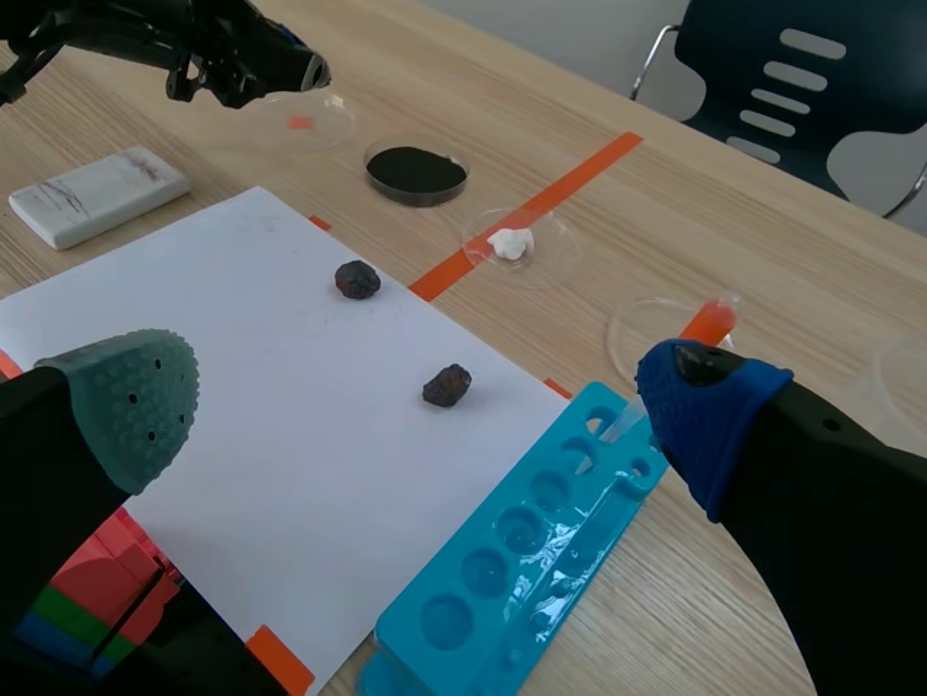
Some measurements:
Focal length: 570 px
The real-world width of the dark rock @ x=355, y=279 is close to 1 inch.
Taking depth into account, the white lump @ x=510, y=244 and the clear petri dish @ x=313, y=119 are 10 inches apart.
